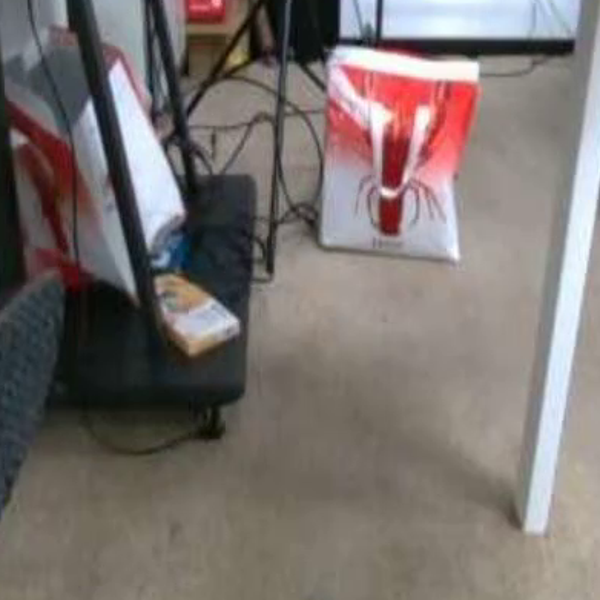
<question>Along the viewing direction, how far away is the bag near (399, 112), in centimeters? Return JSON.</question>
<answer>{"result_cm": 145.6}</answer>
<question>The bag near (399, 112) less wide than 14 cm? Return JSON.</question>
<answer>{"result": false}</answer>
